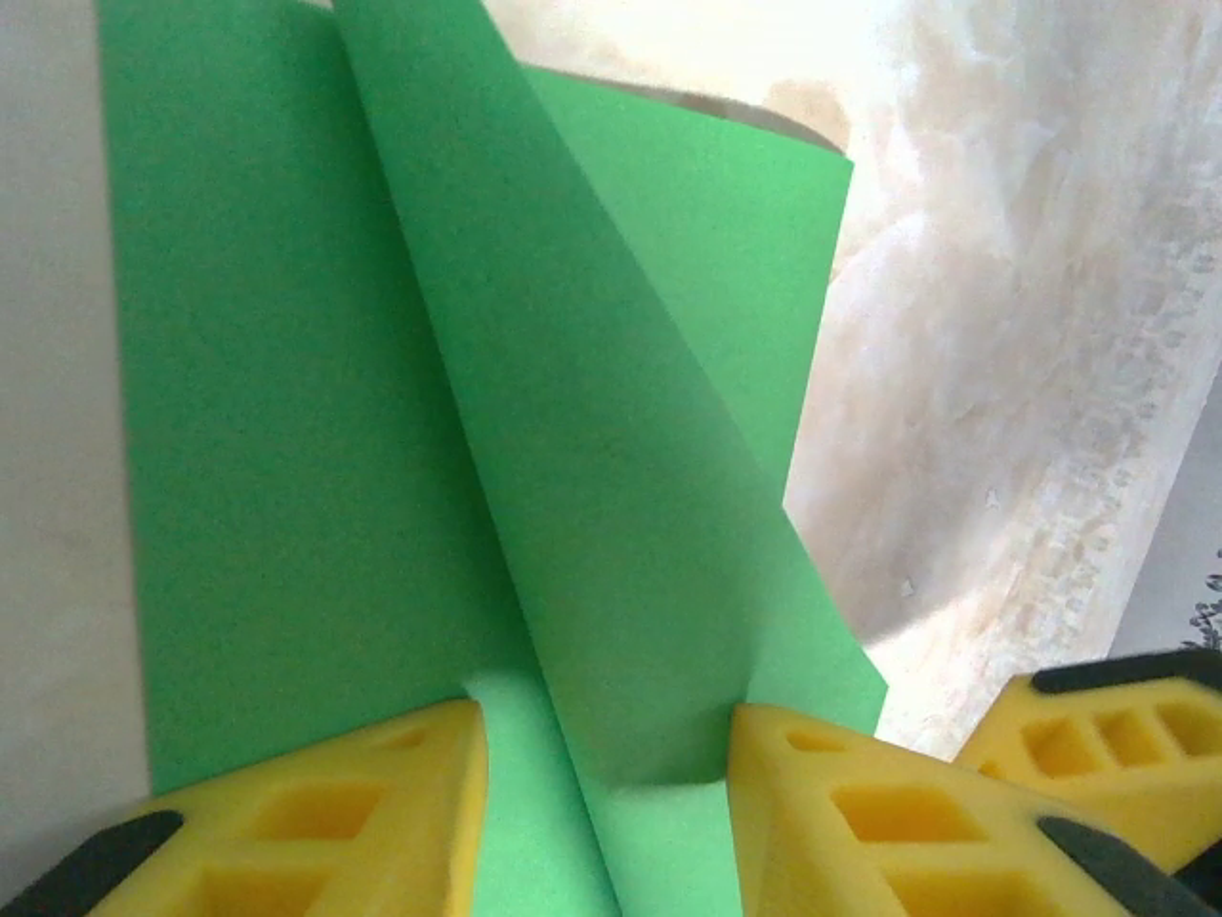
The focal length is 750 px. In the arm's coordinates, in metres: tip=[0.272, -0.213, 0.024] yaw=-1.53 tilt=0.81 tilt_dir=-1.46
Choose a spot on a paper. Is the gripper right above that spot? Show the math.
Paper: at (489, 482)
Spot straight below the gripper: (604, 739)
Error right in the image ≈ -0.011 m
Error up in the image ≈ 0.037 m
Image right, in the arm's axes = (cos(yaw), sin(yaw)) = (cos(-1.53), sin(-1.53)) = (0.041, -0.999)
Image up, in the arm's axes = (-sin(yaw), cos(yaw)) = (0.999, 0.041)
Move = error right × image right + error up × image up = -0.011 × (0.041, -0.999) + 0.037 × (0.999, 0.041) = (0.037, 0.013) m
New position = tip + move = (0.272, -0.213) + (0.037, 0.013) = (0.309, -0.200) m
Length of the move = √(0.037² + 0.013²) = 0.039 m
Lined up (within 0.02 m)? 0.039 ≥ 0.02, so no
